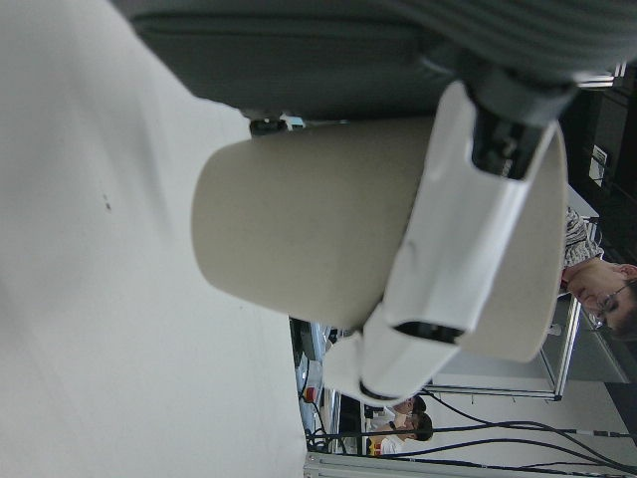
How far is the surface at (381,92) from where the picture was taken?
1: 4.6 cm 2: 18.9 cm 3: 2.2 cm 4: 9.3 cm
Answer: 4
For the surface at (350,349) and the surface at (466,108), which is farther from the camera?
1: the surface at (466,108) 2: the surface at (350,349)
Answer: 2
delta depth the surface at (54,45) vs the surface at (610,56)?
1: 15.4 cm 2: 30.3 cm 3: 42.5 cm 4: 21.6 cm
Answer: 1
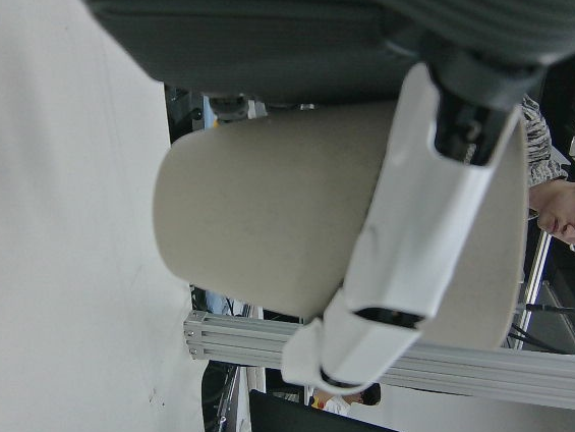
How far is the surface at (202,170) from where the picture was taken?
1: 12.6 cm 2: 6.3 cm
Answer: 1
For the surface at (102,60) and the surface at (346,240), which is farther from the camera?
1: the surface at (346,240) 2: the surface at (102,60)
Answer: 2
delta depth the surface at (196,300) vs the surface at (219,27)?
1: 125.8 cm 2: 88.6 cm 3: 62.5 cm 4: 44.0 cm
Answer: 3
